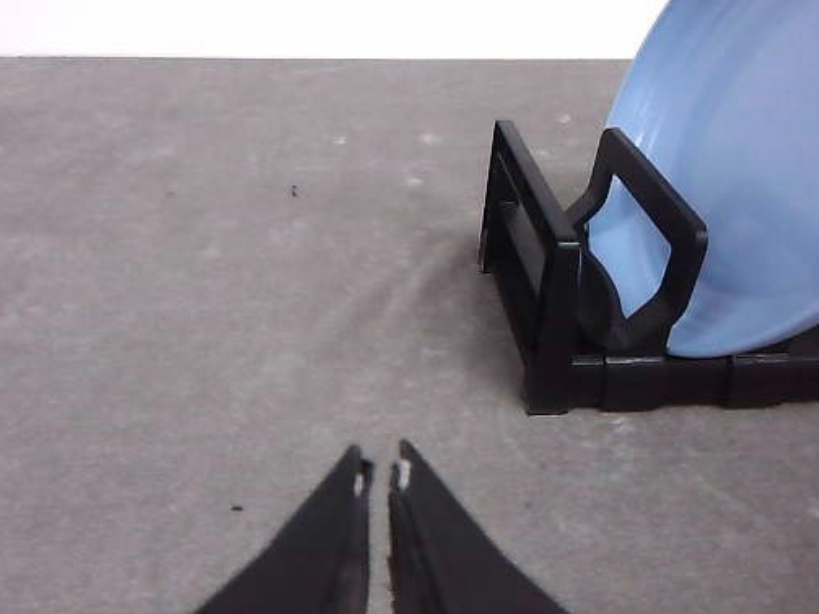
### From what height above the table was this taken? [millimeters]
About 204 mm.

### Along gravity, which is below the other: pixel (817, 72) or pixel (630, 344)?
Pixel (630, 344).

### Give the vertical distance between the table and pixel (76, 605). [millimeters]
About 0 mm.

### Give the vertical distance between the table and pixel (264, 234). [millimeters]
About 0 mm.

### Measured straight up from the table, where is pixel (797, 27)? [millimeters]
About 127 mm.

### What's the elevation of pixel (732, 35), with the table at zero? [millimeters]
About 115 mm.

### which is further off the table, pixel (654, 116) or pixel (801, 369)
Pixel (654, 116).

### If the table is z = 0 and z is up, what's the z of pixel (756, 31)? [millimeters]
About 120 mm.

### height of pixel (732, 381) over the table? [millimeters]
About 16 mm.

